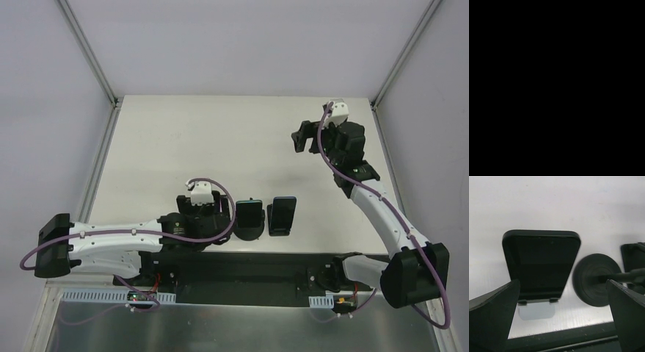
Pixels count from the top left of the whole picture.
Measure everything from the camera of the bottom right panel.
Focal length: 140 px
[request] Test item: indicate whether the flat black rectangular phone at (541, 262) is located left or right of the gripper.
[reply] left
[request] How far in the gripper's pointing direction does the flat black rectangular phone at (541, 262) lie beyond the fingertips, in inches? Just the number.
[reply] 0.9
